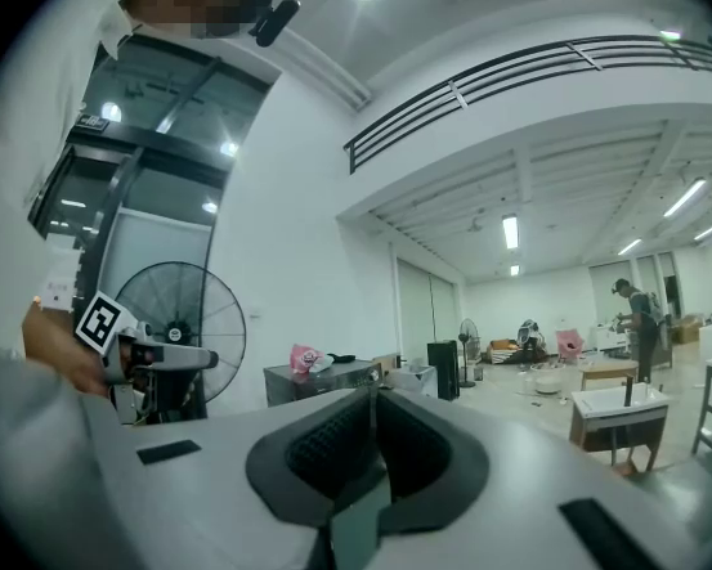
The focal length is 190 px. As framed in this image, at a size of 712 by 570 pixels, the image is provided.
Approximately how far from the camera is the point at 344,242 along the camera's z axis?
2.320 meters

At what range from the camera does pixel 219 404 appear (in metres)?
1.122

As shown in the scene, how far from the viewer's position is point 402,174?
5.307ft

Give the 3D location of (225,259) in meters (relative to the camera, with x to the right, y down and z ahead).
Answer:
(-1.005, -0.202, 1.365)

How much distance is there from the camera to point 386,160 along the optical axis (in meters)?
1.776

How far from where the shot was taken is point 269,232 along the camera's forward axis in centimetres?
166.3

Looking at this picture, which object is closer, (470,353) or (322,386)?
(322,386)

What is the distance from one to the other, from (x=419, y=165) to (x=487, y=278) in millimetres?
5533

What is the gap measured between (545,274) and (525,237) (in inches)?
107.61

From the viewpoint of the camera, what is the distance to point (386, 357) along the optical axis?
96.56 inches

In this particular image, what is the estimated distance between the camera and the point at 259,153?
65.11 inches

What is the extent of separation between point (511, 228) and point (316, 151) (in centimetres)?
278.1

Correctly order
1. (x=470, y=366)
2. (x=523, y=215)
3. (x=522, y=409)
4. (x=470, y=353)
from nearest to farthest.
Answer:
(x=522, y=409), (x=523, y=215), (x=470, y=366), (x=470, y=353)

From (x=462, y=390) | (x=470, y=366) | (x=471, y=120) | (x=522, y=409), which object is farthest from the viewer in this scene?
(x=470, y=366)

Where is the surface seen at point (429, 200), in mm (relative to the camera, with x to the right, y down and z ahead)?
(924, -1100, 2271)

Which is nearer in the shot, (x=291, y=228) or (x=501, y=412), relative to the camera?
(x=291, y=228)

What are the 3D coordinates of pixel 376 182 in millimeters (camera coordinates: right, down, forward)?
(195, -1049, 1837)

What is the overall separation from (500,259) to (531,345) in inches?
104.24

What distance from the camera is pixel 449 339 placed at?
15.598 feet

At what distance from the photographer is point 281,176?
1816mm

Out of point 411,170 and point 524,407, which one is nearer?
point 411,170

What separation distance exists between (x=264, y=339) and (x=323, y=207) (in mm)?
1538

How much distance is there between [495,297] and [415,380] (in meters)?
5.012
